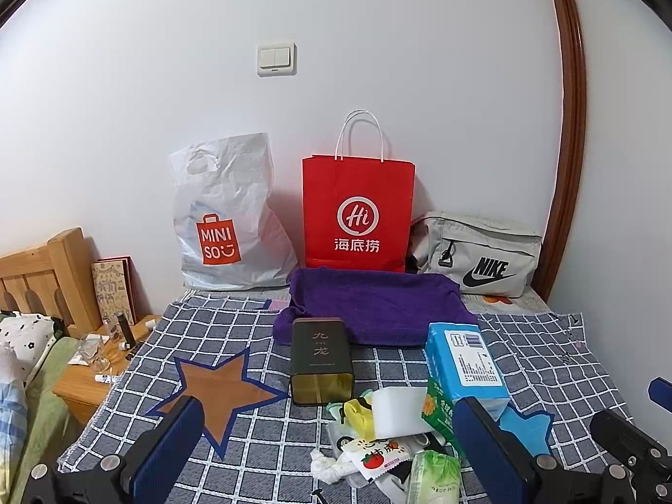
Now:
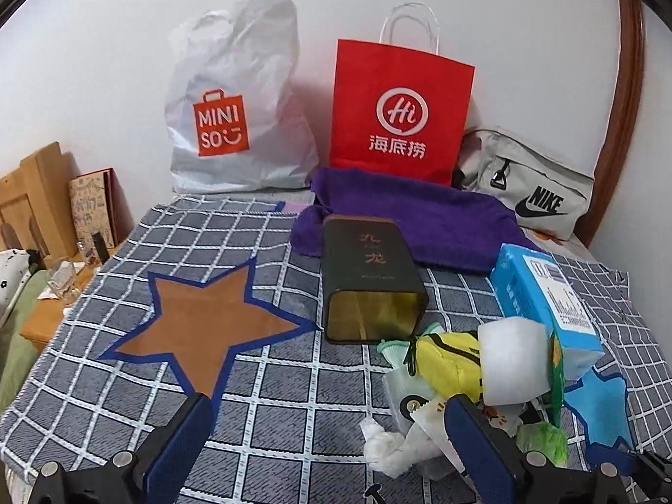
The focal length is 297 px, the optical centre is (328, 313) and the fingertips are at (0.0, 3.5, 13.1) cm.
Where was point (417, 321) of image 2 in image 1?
[352, 390]
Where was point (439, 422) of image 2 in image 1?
[359, 451]
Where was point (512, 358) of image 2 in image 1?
[391, 413]
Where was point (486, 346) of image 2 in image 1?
[377, 406]
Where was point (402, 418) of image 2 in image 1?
[337, 450]
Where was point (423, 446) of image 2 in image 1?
[347, 465]
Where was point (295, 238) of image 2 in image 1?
[276, 333]
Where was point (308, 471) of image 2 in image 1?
[278, 480]
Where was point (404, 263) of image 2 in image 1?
[342, 353]
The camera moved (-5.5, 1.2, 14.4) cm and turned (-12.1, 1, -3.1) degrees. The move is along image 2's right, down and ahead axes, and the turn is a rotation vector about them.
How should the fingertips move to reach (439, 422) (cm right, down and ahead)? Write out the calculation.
Match in image 1: (359, 451)
Lens distortion: too large to triangulate
Depth: about 18.3 cm
Right of the camera: about 7.6 cm
Down from the camera: about 7.4 cm
From the fingertips = (right, down, depth) - fingertips = (7.6, 7.4, 18.3) - (0.0, 3.5, 13.1) = (7.6, 3.9, 5.2) cm
Between the fingers? no
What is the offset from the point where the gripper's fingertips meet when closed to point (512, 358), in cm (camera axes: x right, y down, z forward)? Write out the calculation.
Match in image 1: (391, 413)
Lens distortion: too large to triangulate
Depth: about 14.6 cm
Right of the camera: about 10.6 cm
Down from the camera: about 2.5 cm
From the fingertips = (right, down, depth) - fingertips = (10.6, 2.5, 14.6) - (0.0, 3.5, 13.1) = (10.6, -1.0, 1.5) cm
Between the fingers? no
